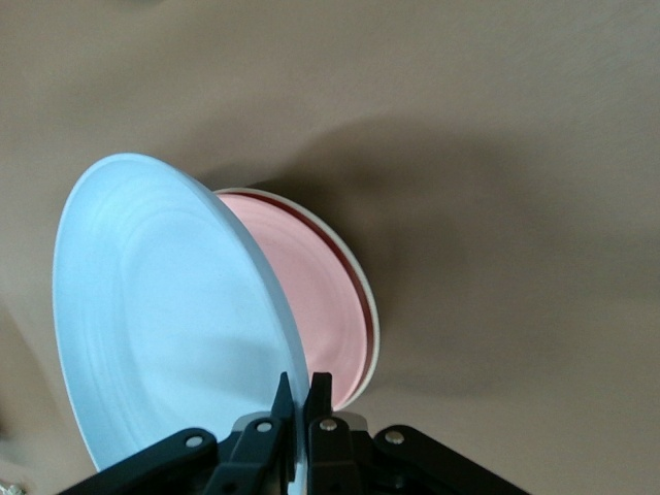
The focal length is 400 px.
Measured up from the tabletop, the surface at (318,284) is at 2.9 centimetres.
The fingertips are 13.6 centimetres off the tabletop.
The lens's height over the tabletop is 25.2 centimetres.
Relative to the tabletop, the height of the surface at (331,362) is 3.1 centimetres.
